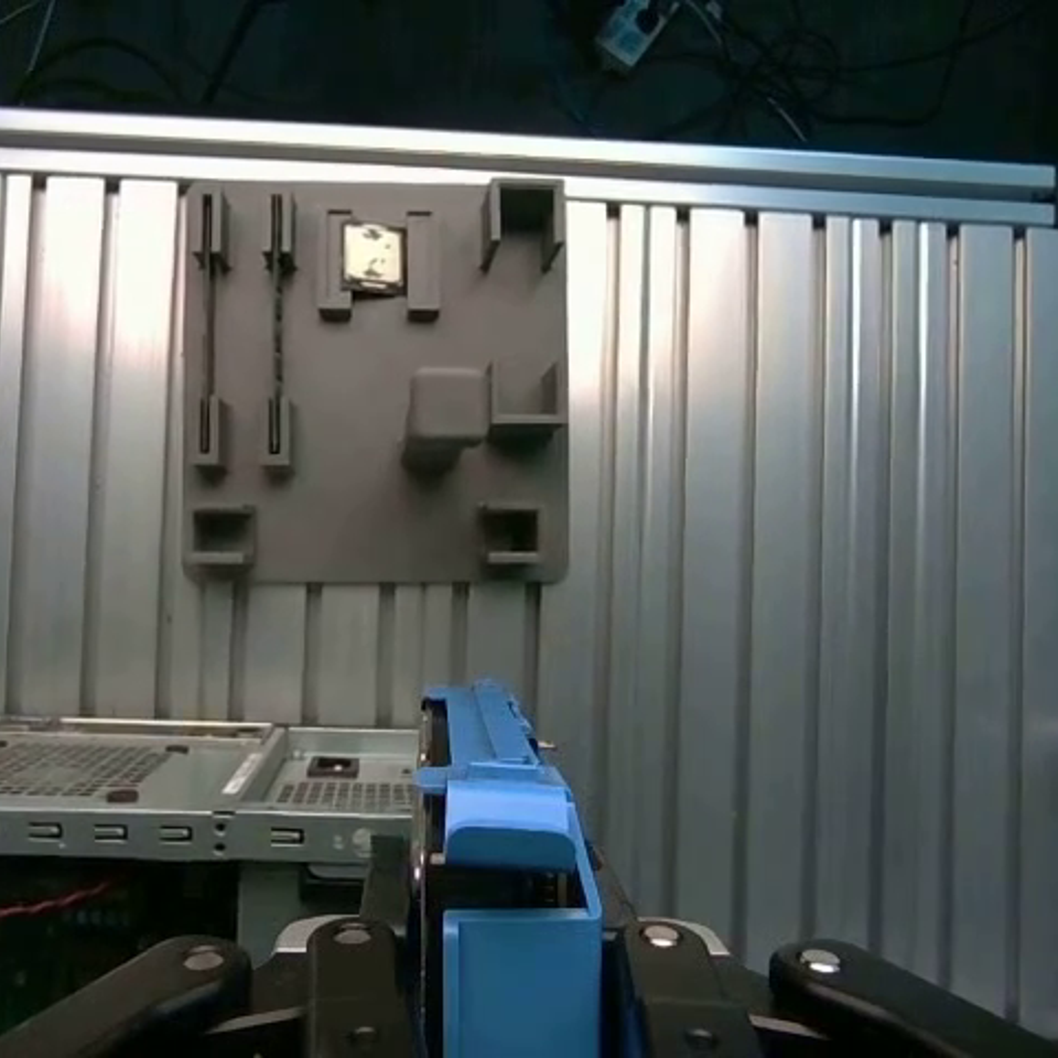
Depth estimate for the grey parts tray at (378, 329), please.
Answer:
I'd estimate 0.469 meters.
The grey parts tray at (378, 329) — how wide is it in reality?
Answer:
Approximately 0.198 meters.
